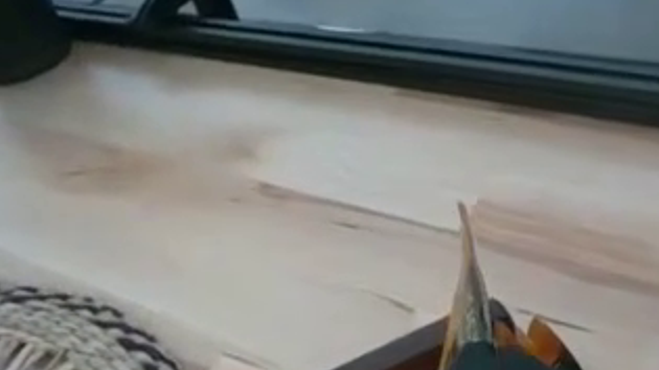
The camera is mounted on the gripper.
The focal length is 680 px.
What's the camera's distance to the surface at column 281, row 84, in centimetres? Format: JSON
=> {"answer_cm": 43.3}
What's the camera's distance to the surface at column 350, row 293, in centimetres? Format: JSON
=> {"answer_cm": 27.8}
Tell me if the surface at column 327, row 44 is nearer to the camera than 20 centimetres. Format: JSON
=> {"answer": false}
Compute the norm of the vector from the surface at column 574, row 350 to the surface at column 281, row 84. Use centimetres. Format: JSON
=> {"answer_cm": 26.3}
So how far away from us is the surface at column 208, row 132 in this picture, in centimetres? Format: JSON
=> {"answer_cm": 41.0}
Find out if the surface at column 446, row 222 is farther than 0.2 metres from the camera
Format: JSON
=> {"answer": true}
